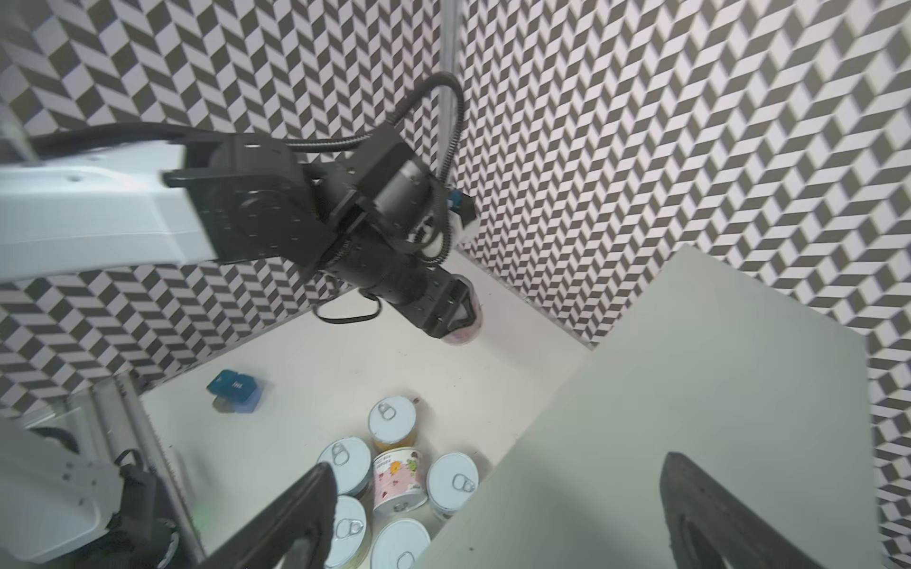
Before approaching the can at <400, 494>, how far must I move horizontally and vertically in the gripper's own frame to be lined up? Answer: 0.109 metres to the left; 0.335 metres down
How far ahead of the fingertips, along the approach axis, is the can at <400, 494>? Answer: 0.212 metres
